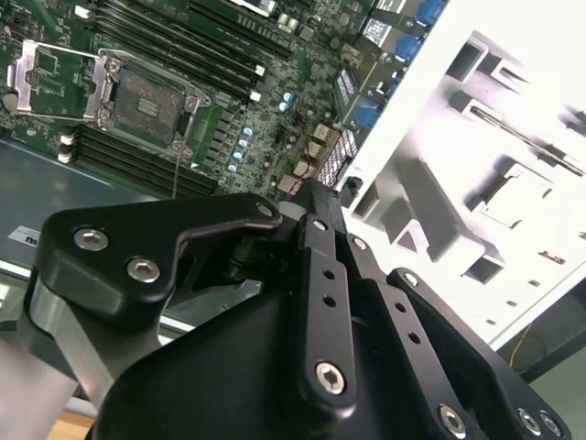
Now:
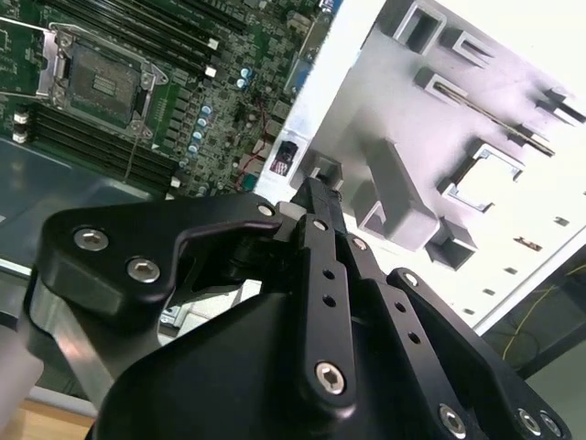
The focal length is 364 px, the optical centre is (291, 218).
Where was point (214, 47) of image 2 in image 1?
[261, 73]
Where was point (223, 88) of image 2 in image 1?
[264, 110]
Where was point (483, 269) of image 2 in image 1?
[510, 282]
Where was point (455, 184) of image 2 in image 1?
[485, 202]
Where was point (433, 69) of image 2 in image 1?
[471, 94]
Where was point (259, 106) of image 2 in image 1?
[300, 129]
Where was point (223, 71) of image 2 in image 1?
[266, 94]
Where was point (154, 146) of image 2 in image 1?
[193, 165]
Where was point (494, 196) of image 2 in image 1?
[523, 213]
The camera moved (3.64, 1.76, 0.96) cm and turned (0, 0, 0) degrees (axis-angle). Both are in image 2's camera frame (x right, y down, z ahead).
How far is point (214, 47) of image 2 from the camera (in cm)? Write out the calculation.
Match in image 1: (261, 73)
Lens distortion: small
Corrected for the turn = (261, 73) rotated by (0, 0, 0) degrees = (261, 73)
Parallax in x = 261 − 214 = 47 px
Pixels from centre = 261 − 291 = -30 px
Depth = (focal length × move right − pixels from centre × move ahead) / parallax = (364 × 3.64 − (-30) × 0.96) / 47 = (1324.96 − (-28.8)) / 47 = 1353.76 / 47 = 28.8 cm
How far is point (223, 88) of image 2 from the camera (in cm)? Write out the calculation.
Match in image 1: (264, 110)
Lens distortion: small
Corrected for the turn = (264, 110) rotated by (0, 0, 0) degrees = (264, 110)
Parallax in x = 264 − 223 = 41 px
Pixels from centre = 264 − 291 = -27 px
Depth = (focal length × move right − pixels from centre × move ahead) / parallax = (364 × 3.64 − (-27) × 0.96) / 41 = (1324.96 − (-25.92)) / 41 = 1350.88 / 41 = 32.9 cm
